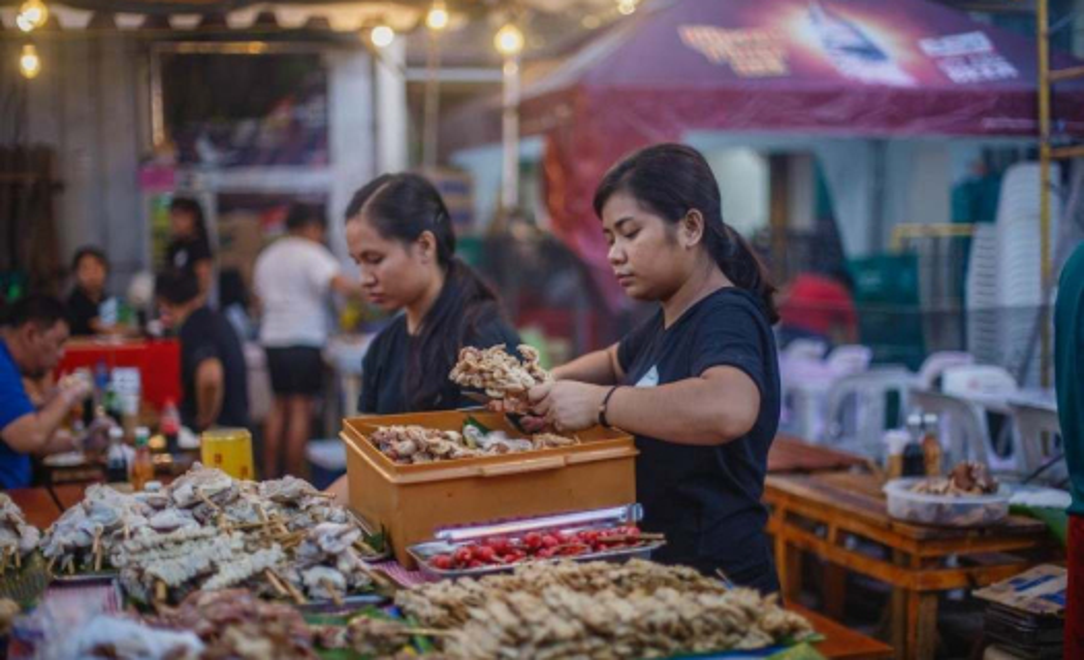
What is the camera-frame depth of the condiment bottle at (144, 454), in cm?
506.8
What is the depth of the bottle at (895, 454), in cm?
567.2
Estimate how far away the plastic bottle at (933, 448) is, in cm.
554.7
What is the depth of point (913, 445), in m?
5.605
